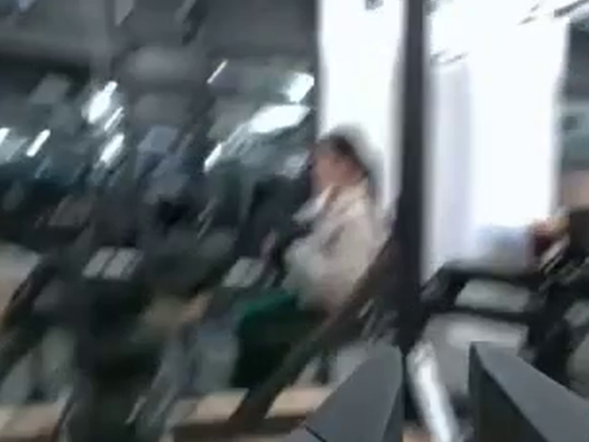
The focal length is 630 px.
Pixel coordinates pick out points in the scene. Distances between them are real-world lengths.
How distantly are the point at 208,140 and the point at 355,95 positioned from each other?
36.99 inches

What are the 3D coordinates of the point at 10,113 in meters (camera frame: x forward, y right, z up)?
(3.721, -1.550, 0.587)

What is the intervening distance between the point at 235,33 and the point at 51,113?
1144 mm

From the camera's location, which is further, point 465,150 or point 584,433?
point 465,150

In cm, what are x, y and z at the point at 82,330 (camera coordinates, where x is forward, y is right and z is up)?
(70.8, -22.8, -12.0)

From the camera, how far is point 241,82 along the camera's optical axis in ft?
12.73

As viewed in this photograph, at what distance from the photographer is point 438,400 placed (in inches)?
31.97

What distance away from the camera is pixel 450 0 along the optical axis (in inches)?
143.09

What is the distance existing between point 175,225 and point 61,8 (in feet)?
11.57

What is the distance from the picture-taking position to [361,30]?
396.8 centimetres

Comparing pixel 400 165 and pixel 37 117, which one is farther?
pixel 37 117

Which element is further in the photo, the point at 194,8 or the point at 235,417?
the point at 194,8

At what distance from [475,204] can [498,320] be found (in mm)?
2855

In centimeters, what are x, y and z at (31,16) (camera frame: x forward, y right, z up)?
(375.3, -143.7, 112.7)

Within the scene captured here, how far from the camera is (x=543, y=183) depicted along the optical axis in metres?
3.75

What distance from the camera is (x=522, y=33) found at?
3.75 meters

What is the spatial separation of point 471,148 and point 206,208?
3.23 m

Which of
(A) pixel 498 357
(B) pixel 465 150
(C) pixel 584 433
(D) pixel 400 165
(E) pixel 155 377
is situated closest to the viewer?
(C) pixel 584 433

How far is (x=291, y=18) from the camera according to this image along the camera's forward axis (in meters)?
3.96

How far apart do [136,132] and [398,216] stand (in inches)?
124.05

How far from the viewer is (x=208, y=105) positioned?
12.650 ft

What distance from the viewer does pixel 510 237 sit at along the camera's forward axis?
368.5 centimetres

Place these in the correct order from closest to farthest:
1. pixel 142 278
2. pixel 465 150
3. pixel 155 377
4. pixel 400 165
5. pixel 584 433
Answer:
pixel 584 433 → pixel 142 278 → pixel 155 377 → pixel 400 165 → pixel 465 150
